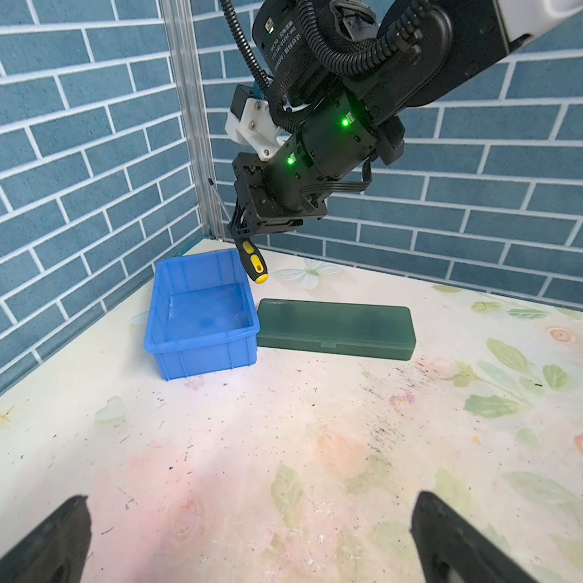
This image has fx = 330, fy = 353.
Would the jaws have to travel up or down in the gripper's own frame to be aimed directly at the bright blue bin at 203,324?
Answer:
down
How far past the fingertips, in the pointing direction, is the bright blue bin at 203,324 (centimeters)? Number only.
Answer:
34.1
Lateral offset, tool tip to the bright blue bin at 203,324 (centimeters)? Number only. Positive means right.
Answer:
-7.0
